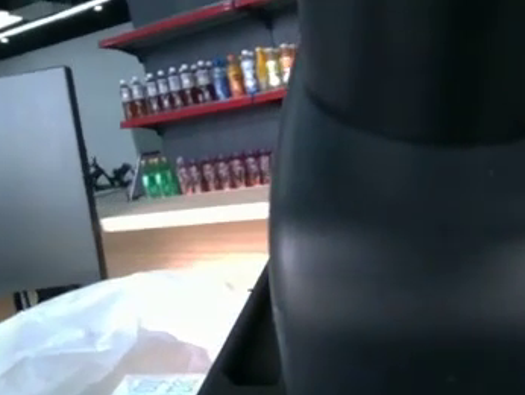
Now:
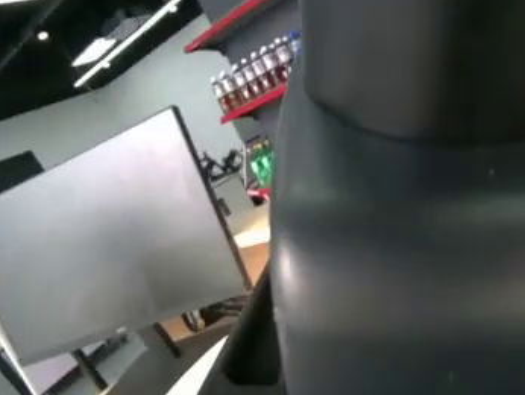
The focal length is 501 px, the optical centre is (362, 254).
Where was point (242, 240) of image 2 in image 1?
[109, 224]
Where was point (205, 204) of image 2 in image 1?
[76, 177]
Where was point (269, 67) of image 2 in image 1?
[185, 86]
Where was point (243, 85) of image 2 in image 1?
[154, 97]
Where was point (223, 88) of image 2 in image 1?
[131, 94]
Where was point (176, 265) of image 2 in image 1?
[23, 236]
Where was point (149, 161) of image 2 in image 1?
[23, 115]
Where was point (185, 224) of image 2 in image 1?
[46, 193]
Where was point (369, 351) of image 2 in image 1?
on the gripper
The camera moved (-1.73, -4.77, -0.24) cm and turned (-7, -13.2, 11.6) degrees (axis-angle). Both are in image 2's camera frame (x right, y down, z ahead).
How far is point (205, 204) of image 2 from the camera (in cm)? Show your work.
In image 1: (76, 177)
Lens distortion: small
Without the rotation = (76, 177) rotated by (7, 13.2, -11.6) degrees = (195, 168)
Shift in y = 168 - 204 = -36 px
Pixels from centre = 168 - 254 = -86 px
Depth = (focal length · move down - pixels from centre · move ahead) / shift = (501 · (-4.77) - (-86) · (-0.24)) / (-36) = (-2389.77 - 20.64) / (-36) = -2410.41 / (-36) = 67.0 cm
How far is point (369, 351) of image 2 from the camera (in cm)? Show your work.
In image 1: it moves with the camera, so can't triangulate
Depth by eye ≈ 5.2 cm
